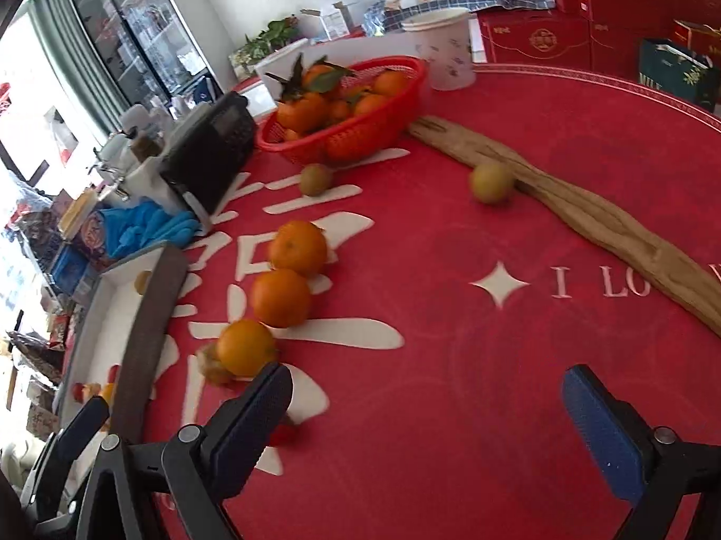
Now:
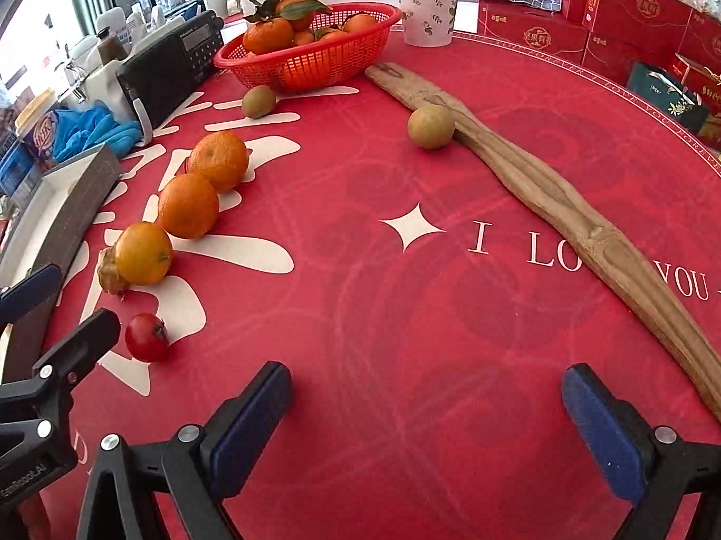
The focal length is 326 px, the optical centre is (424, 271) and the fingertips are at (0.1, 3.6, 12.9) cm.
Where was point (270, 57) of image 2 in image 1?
[317, 137]
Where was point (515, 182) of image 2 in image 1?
[578, 221]
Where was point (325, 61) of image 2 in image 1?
[372, 131]
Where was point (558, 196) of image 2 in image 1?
[618, 227]
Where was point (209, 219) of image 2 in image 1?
[306, 307]
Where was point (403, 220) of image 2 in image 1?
[490, 279]
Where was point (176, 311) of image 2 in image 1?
[294, 396]
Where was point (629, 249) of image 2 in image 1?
[688, 264]
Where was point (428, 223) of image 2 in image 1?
[513, 278]
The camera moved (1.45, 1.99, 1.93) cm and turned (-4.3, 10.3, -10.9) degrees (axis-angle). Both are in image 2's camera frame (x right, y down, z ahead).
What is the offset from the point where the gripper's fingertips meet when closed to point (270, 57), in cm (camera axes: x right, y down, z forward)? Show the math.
Match in image 1: (317, 137)
Lens distortion: too large to triangulate
Depth: about 17.2 cm
Right of the camera: about -10.7 cm
Down from the camera: about -14.9 cm
Offset = (right, down, depth) - fingertips = (-10.7, -14.9, 17.2) - (0.1, 3.6, 12.9) = (-10.8, -18.5, 4.3) cm
If I closed now, would that point be between the fingertips? no
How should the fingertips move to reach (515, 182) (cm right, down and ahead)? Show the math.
Match in image 1: (578, 221)
Lens distortion: too large to triangulate
Depth: about 15.7 cm
Right of the camera: about 4.6 cm
Down from the camera: about -4.6 cm
Offset = (right, down, depth) - fingertips = (4.6, -4.6, 15.7) - (0.1, 3.6, 12.9) = (4.5, -8.2, 2.8) cm
If I closed now, would that point be between the fingertips? no
